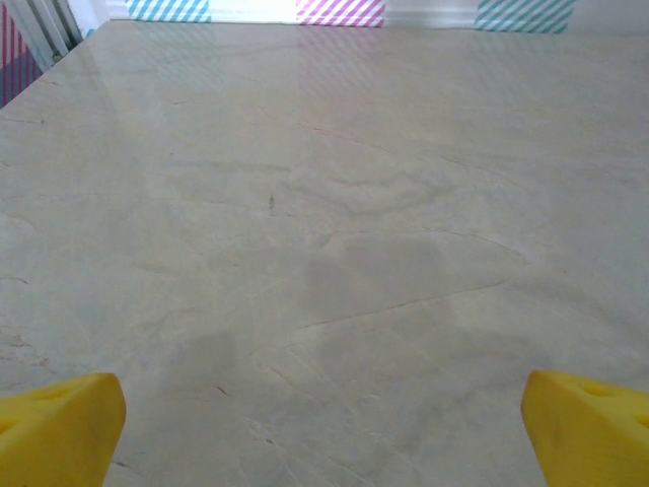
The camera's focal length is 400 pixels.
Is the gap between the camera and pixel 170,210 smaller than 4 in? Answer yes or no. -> No
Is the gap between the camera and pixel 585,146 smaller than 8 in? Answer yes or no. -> No
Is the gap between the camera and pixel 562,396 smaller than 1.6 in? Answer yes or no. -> No
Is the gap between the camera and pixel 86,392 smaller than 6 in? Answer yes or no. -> Yes
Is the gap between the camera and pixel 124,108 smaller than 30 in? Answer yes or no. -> Yes
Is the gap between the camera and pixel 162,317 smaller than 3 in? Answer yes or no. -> No
